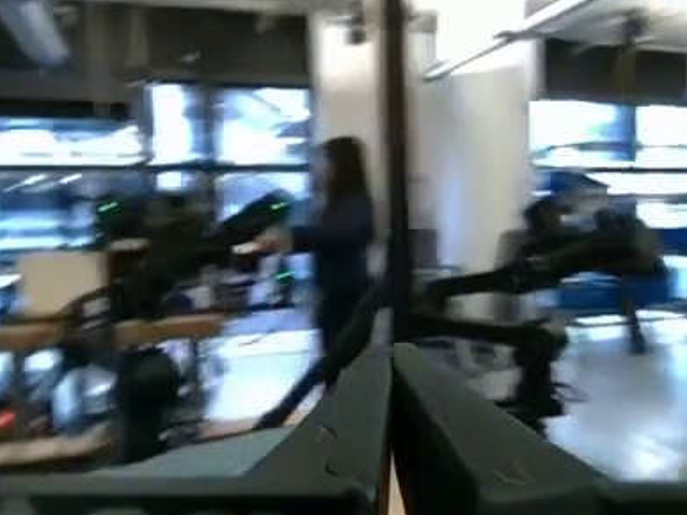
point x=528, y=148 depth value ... 3.8 meters.
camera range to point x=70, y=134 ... 4.0 meters.
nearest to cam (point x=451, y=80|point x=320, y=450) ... Point x=320, y=450.
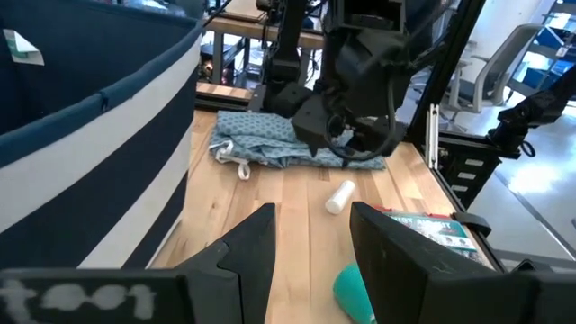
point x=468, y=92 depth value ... 2.7 meters.
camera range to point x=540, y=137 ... 3.4 meters.
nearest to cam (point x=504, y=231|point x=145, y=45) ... Point x=145, y=45.
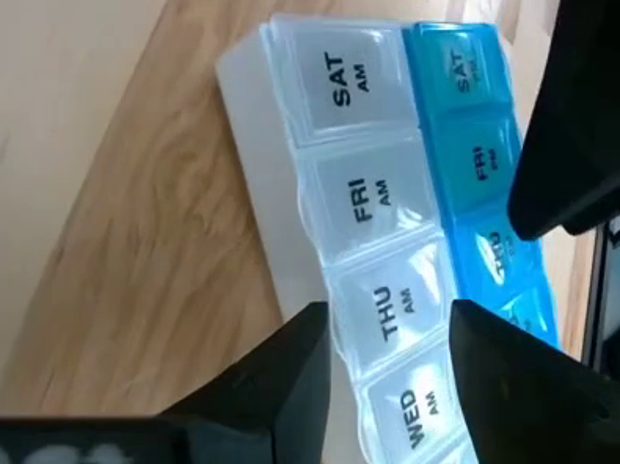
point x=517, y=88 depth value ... 0.2 meters.
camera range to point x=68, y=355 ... 0.1 meters.
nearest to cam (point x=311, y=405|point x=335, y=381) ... Point x=311, y=405.
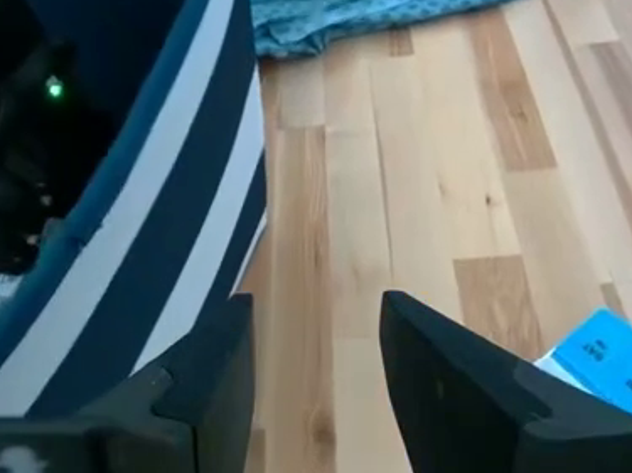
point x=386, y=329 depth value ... 0.1 meters.
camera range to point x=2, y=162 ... 0.2 meters.
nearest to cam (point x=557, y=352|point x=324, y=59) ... Point x=557, y=352.
